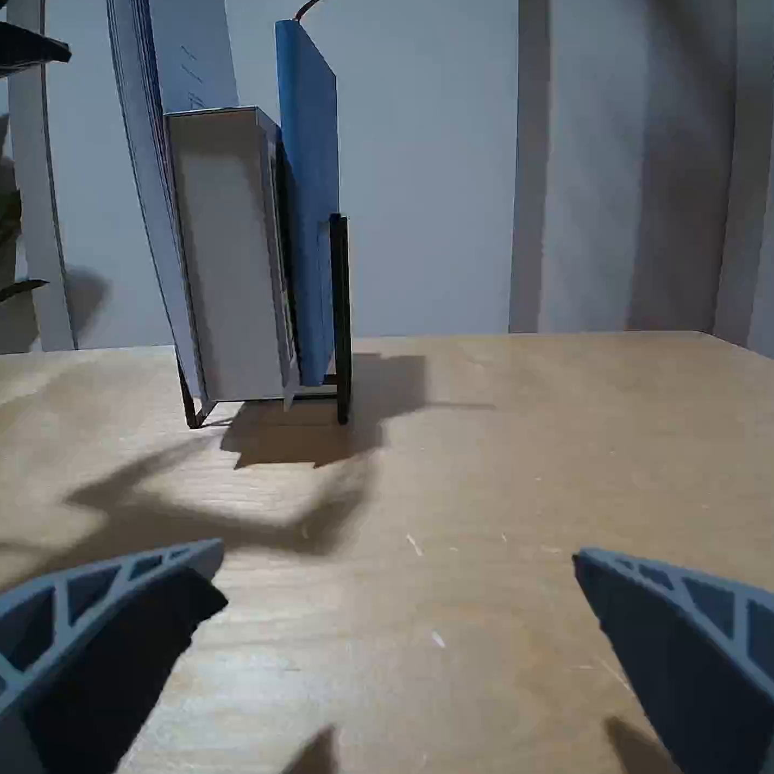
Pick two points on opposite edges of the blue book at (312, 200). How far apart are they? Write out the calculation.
Physical size ≈ 21.2 cm
Opposite edges: (304, 30), (322, 384)
Size in pixels = √((322 − 304)² + (384 − 30)²) = 354 px
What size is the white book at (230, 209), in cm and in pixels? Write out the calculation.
Physical size ≈ 14.5 cm
Opposite edges: (219, 108), (253, 399)
Size in pixels = √((253 − 219)² + (399 − 108)²) = 293 px
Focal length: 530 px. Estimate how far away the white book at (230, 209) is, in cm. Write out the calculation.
Depth = focal length × physical size ÷ size in pixels = 530 × 14.5 ÷ 293 = 26.2 cm
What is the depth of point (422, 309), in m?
1.437
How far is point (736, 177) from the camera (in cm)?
154.2
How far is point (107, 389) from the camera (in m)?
0.448
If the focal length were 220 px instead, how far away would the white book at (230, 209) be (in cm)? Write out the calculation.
Depth = focal length × physical size ÷ size in pixels = 220 × 14.5 ÷ 293 = 10.9 cm
